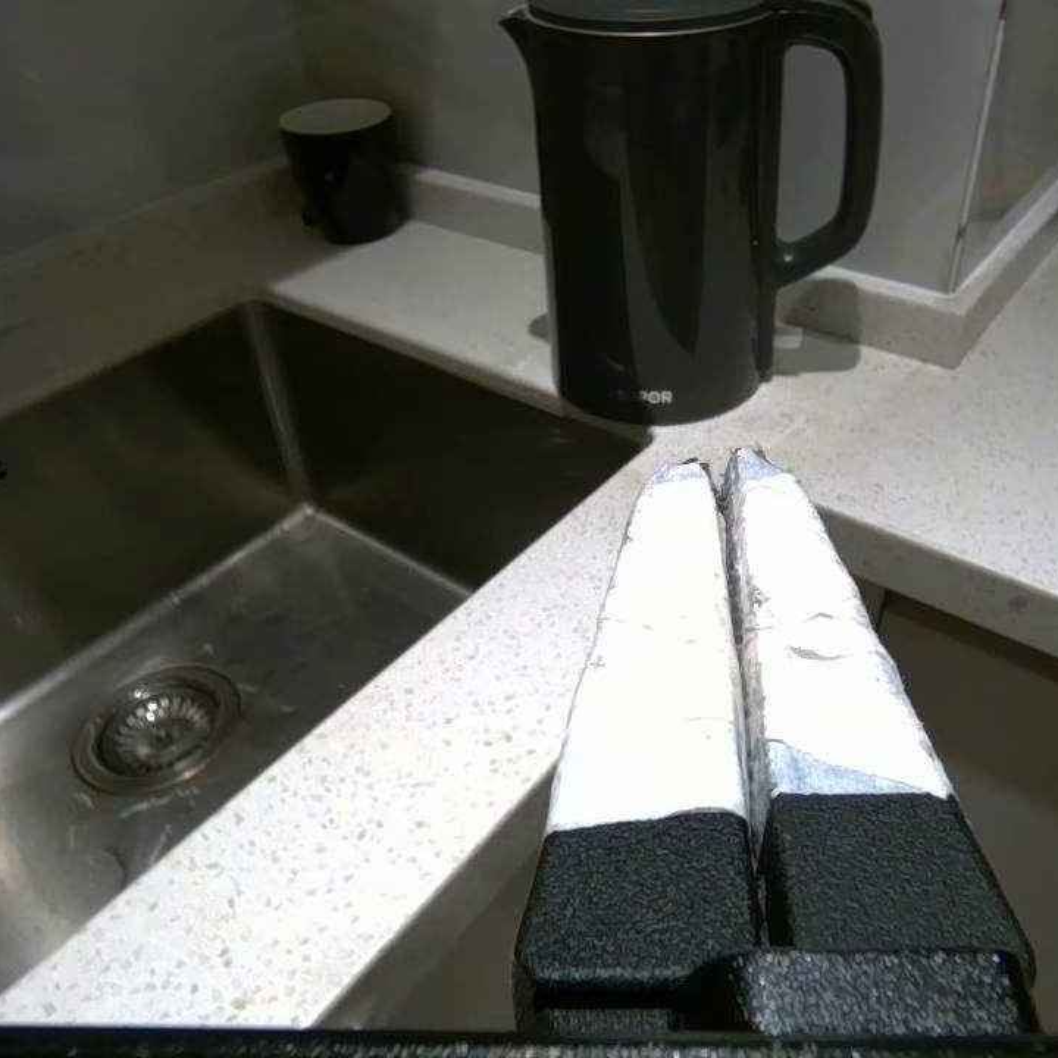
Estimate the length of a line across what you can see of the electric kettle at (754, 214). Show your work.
Actual size ≈ 18.9 cm
Edges: (541, 214), (870, 214)
Size in pixels = 870 - 541 = 329 px
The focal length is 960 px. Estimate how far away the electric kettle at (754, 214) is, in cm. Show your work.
Distance from the camera = focal length × actual size / size in pixels = 960 × 18.9 / 329 = 55.1 cm
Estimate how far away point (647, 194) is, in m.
0.507
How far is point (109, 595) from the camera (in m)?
0.693
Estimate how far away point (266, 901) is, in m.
0.365
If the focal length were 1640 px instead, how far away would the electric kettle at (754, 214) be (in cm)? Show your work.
Distance from the camera = focal length × actual size / size in pixels = 1640 × 18.9 / 329 = 94.2 cm
